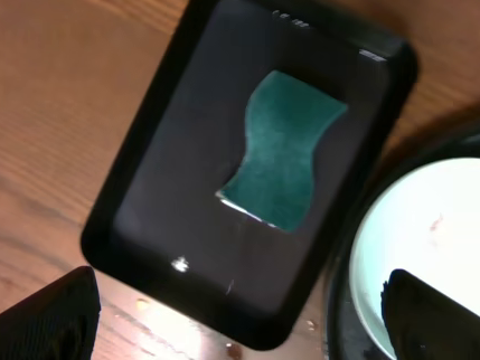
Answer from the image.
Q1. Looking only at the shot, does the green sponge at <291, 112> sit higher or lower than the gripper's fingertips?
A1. Higher

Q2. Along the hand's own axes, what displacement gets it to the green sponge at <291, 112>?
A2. 4.1 centimeters right, 2.2 centimeters down, 20.7 centimeters forward

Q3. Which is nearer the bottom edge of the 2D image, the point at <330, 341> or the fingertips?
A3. The point at <330, 341>

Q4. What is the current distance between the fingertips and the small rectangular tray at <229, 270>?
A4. Approximately 24.1 centimeters

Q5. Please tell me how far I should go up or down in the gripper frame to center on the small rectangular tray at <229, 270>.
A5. 16.1 centimeters down

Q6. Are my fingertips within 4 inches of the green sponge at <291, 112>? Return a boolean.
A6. False

